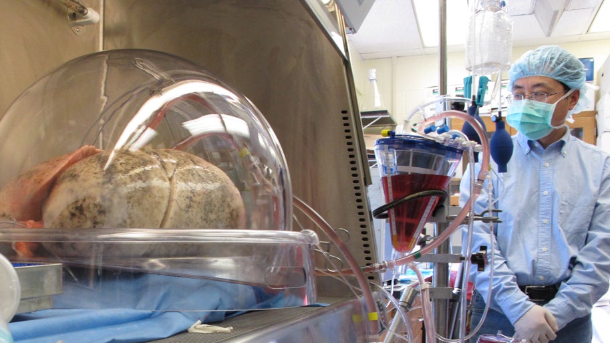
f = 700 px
Query: distance point (523, 92) and the blue surgical cap located at (552, 69)
Tell me briefly.
Result: Approximately 0.10 m.
Query: Give me the depth of the blue surgical cap. Tell me briefly.
Result: That's 2.00 m.
Query: Given 3 m, is point (540, 125) nearer the camera than that? Answer yes or no.
Result: Yes.
Query: Camera-to-point (540, 204) range? Tell me briefly.
Result: I'd say 1.99 m.
Query: Find the distance between point (474, 46) and point (540, 125). Tell me briefly.
Result: Just about 0.57 m.
